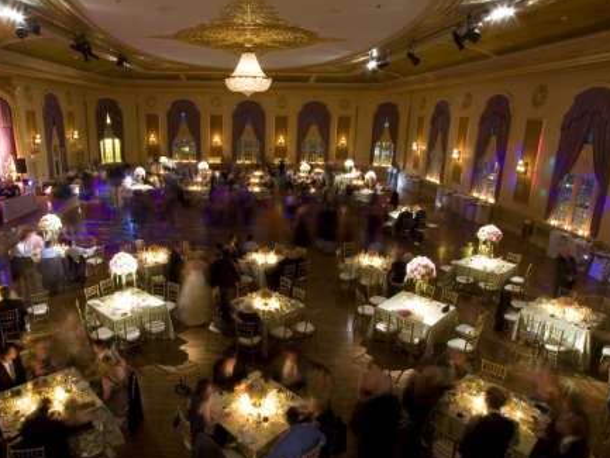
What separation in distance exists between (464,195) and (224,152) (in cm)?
1467

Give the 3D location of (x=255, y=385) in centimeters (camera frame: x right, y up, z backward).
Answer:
(-65, -201, -596)

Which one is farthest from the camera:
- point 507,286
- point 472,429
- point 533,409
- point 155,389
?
point 507,286

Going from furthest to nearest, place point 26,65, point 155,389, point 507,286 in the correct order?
point 26,65
point 507,286
point 155,389

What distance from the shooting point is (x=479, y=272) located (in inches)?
426

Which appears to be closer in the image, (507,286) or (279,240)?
(507,286)

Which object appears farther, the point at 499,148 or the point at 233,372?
the point at 499,148

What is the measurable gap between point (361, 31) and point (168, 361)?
919 cm

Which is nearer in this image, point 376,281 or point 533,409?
point 533,409

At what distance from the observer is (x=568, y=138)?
1405cm

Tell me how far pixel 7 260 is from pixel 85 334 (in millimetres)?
4706

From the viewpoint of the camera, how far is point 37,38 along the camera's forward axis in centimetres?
1322

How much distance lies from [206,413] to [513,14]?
9.96 meters

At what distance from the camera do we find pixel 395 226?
15669 mm

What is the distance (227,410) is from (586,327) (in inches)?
249

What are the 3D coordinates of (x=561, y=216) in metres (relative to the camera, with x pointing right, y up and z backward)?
(7.46, 0.37, -14.42)

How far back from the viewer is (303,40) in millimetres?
12264

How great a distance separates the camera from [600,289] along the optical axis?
11.9m

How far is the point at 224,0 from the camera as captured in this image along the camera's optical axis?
8.33 metres

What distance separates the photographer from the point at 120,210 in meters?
18.6

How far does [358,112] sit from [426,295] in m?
20.2

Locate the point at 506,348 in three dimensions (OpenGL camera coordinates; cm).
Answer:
(369, -222, -898)

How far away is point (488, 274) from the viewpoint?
10.7 m
